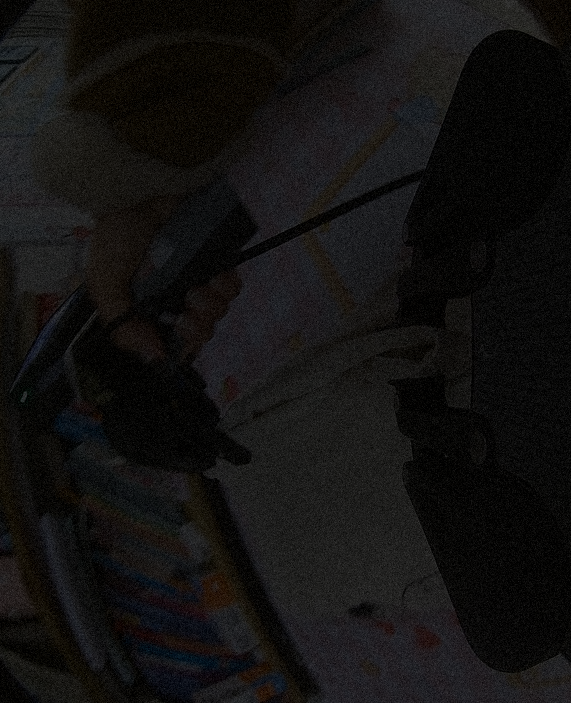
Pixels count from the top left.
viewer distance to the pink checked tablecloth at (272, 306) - 32.5 centimeters
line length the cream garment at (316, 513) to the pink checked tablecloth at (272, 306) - 20.2 centimeters
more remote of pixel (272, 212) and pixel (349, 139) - Pixel (272, 212)
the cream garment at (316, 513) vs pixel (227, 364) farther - Pixel (227, 364)
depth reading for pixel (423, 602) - 19.3 centimeters
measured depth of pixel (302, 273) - 29.2 centimeters
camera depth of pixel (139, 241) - 15.8 centimeters
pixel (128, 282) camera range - 16.4 centimeters
